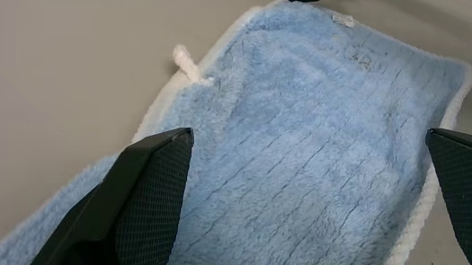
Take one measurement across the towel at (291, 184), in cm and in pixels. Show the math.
Actual size: about 12.8 cm
Opposite edges: (135, 134), (422, 226)
Apparent size = sqrt((422 - 135)^2 + (226 - 134)^2) = 301 px
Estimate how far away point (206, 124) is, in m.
0.158
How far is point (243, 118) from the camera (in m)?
0.167
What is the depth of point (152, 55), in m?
0.194
